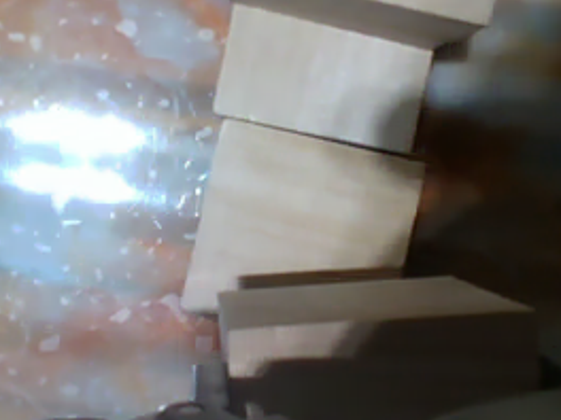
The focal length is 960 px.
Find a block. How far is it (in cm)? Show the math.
Pixel: (315, 79)
Edges: (223, 58), (421, 102)
Apparent span = √((421 − 223)² + (102 − 58)²) = 203 px
True span ≈ 5.8 cm
Depth = focal length × true span / apparent span = 960 × 5.8 / 203 = 27.4 cm
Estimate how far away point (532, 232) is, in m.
0.333
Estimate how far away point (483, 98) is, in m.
0.333
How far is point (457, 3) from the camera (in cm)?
21.7
